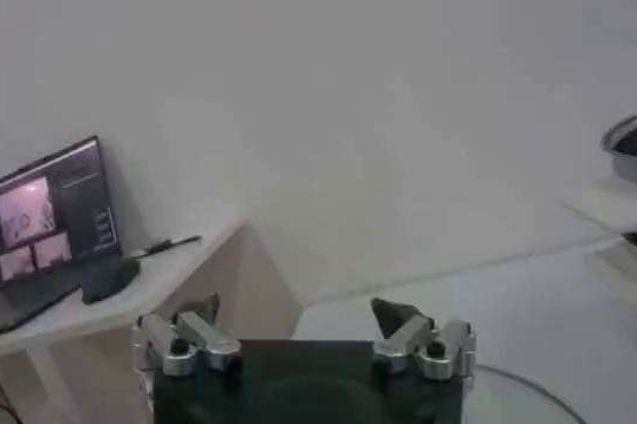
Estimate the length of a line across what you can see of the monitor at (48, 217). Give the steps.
Physical span: about 23.8 cm
Edges: (33, 163), (62, 265)
Span in the image = sqrt((62 - 33)^2 + (265 - 163)^2) = 106 px
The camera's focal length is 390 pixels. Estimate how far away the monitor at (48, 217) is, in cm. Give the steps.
Distance = focal length * physical span / span in the image = 390 * 23.8 / 106 = 87.6 cm
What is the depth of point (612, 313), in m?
0.45
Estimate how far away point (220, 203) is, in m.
0.77
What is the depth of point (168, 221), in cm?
81.0
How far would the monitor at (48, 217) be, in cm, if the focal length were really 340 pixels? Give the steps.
Distance = focal length * physical span / span in the image = 340 * 23.8 / 106 = 76.3 cm
